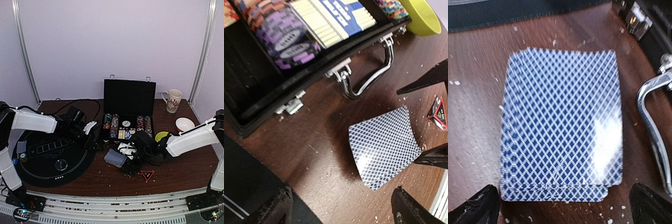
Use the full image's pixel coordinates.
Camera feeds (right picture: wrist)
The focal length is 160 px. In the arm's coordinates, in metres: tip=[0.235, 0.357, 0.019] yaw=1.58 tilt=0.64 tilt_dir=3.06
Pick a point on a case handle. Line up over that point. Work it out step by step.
Case handle: at (653, 135)
Where the gripper would land: (564, 196)
Error right in the image ≈ 0.067 m
Error up in the image ≈ 0.036 m
Image right, in the arm's axes = (cos(yaw), sin(yaw)) = (cos(1.58), sin(1.58)) = (-0.009, 1.000)
Image up, in the arm's axes = (-sin(yaw), cos(yaw)) = (-1.000, -0.009)
Move = error right · image right + error up · image up = 0.067 · (-0.009, 1.000) + 0.036 · (-1.000, -0.009) = (-0.037, 0.067) m
New position = tip + move = (0.235, 0.357) + (-0.037, 0.067) = (0.198, 0.424) m
Distance to move = √((-0.037)² + 0.067²) = 0.077 m
Lined up already (within 0.02 m)? 0.077 ≥ 0.02, so no
